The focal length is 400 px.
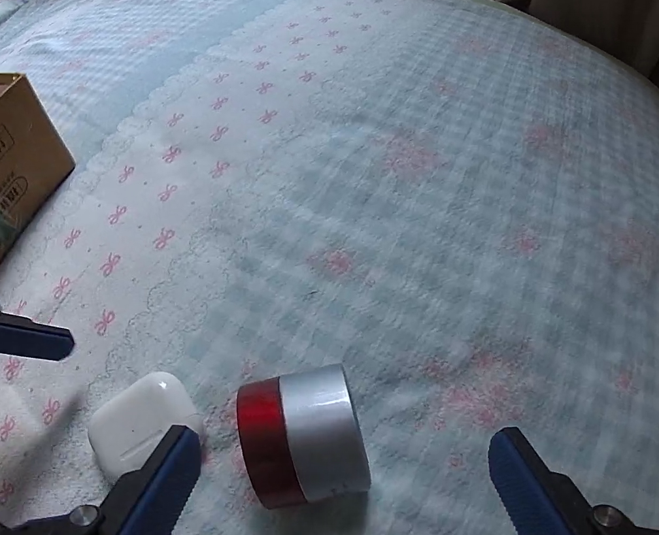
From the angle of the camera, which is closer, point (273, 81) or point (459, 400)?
point (459, 400)

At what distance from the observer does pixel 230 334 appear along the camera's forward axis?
0.193 m

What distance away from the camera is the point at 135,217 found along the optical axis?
23.9cm

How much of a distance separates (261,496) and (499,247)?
0.583 feet

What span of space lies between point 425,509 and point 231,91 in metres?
0.322

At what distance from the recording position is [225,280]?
21.2 centimetres

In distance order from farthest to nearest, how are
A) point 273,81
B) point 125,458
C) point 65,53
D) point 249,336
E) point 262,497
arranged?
1. point 65,53
2. point 273,81
3. point 249,336
4. point 125,458
5. point 262,497

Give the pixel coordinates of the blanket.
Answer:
(406, 172)

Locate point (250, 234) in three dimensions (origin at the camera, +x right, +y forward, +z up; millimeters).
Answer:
(-45, 225, 20)

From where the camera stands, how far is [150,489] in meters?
0.077

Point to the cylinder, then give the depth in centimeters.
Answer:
(304,434), 12.6 centimeters

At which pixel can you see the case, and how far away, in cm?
(142, 420), 15.6 cm

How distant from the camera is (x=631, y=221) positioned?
22.9cm

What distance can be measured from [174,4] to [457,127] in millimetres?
448

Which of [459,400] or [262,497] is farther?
[459,400]

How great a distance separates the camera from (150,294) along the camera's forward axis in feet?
0.680

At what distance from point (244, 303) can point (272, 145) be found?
0.121m

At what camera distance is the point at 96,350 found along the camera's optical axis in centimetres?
19.1

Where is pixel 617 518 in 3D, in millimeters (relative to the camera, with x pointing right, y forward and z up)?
(63, 57, -52)

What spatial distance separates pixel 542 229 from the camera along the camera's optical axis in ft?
0.725
